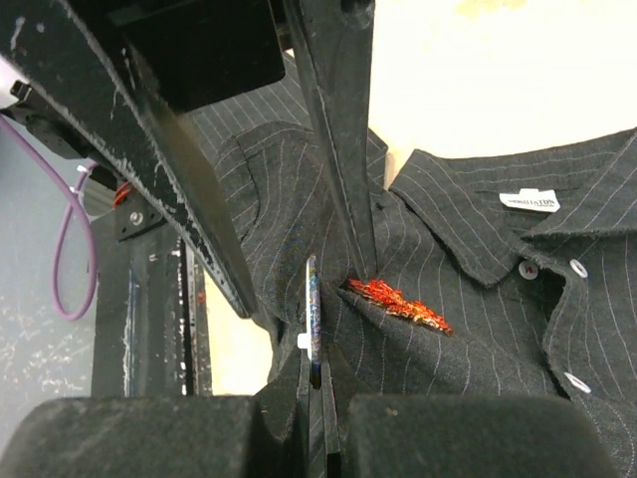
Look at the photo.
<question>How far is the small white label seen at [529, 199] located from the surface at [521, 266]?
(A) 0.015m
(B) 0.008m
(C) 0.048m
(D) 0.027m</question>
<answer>(C)</answer>
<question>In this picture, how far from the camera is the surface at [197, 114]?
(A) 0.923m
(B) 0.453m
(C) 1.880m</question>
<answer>(B)</answer>
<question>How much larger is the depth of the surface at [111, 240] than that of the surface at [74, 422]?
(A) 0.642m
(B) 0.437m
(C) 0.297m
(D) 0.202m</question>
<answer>(B)</answer>
